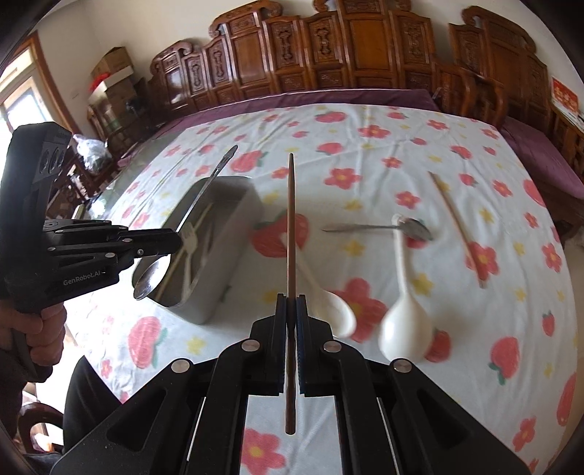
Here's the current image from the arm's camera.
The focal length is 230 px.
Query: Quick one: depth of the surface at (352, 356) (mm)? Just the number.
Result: 74
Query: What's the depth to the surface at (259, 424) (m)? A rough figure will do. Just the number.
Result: 0.17
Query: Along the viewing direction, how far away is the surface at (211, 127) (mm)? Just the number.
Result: 662
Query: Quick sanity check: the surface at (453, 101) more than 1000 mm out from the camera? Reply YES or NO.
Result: NO
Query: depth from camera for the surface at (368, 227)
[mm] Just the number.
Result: 275
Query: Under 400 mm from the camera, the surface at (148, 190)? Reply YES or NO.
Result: NO
